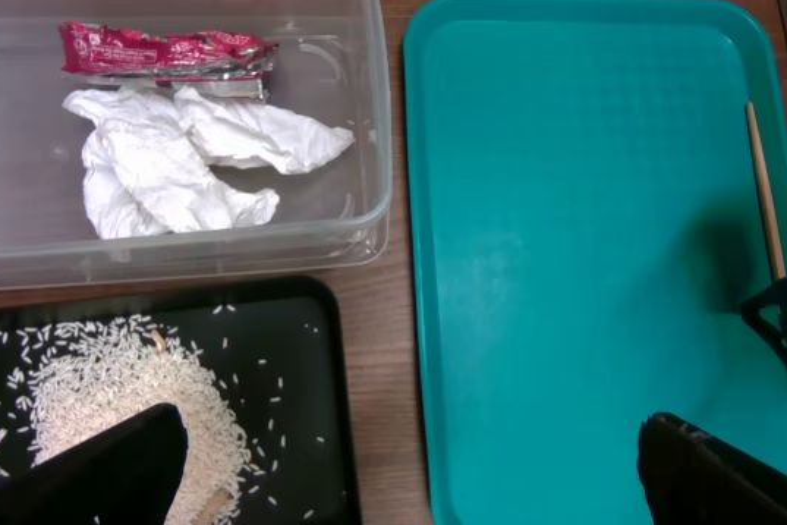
What is the longest measurement of the white tissue at (245, 134)? Use a full sentence.
Answer:
The longest visible dimension of the white tissue at (245, 134) is 0.098 metres.
Depth estimate for the white tissue at (245, 134), please. Use a full sentence.
Answer:
Measured from the camera, the white tissue at (245, 134) is 0.298 metres away.
Tell me how far into the scene the black tray sits, measured from the camera. Use a full sentence.
Answer:
Measured from the camera, the black tray is 0.323 metres away.
